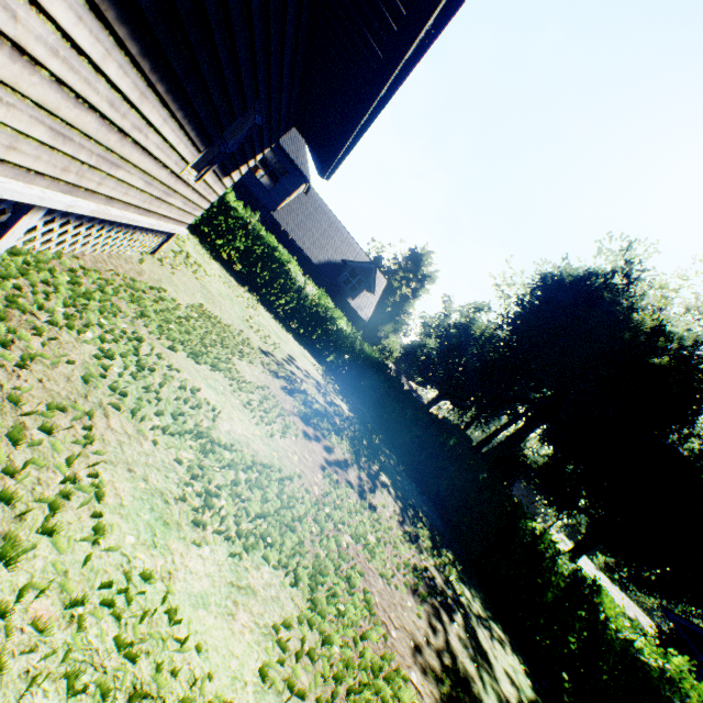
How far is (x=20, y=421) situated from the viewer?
2365 millimetres

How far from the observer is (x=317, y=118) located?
21.4ft

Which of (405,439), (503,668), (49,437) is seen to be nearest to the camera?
(49,437)

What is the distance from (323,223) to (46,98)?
1089 inches

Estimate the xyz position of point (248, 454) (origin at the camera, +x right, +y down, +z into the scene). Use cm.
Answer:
(-128, 128, 438)

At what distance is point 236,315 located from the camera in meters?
10.3

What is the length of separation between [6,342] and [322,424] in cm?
651

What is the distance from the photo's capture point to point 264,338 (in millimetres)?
10453

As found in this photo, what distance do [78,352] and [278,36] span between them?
413 cm

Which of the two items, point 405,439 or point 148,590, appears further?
point 405,439

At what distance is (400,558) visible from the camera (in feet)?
19.4

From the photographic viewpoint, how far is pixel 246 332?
982 cm

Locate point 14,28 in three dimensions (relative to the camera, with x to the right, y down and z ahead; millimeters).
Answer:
(-1789, -1719, 1868)

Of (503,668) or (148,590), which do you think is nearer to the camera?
(148,590)

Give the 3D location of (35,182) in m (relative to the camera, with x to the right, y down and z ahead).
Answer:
(-2.68, -1.43, 2.98)

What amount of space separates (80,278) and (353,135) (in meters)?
4.34

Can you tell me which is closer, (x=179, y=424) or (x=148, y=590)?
(x=148, y=590)

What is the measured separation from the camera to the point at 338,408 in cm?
1101

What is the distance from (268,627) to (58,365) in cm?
278

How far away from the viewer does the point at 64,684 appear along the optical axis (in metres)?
1.61

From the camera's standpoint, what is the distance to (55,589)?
6.06 feet

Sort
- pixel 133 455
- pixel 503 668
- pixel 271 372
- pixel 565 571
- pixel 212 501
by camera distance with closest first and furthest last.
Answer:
pixel 133 455
pixel 212 501
pixel 503 668
pixel 271 372
pixel 565 571

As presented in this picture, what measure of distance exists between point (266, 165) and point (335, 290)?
15553mm
